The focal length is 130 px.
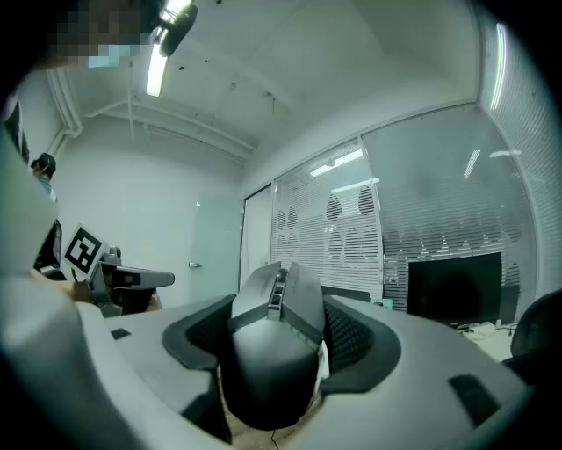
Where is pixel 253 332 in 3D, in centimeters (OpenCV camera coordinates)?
(-1.8, 6.7, 7.2)

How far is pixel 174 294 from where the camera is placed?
155.1cm

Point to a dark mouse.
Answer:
(270, 361)

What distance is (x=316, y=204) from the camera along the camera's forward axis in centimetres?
131.2

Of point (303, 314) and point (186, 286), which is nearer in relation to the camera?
point (303, 314)

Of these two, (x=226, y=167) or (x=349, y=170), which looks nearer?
(x=349, y=170)

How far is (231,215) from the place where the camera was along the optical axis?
236.9cm

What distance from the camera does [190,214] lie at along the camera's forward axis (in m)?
1.912

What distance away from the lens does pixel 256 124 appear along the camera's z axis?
6.656ft

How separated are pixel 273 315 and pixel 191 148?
3010mm

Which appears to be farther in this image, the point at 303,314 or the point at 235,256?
the point at 235,256

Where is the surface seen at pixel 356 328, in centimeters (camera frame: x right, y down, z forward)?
(4.1, 5.5, 5.7)

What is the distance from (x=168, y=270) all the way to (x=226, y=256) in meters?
0.975

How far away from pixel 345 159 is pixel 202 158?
2450 mm

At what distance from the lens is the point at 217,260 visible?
2078mm

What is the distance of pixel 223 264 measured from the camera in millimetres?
2133

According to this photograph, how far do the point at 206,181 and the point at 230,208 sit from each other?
672 mm

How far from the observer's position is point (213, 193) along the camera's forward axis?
2219mm
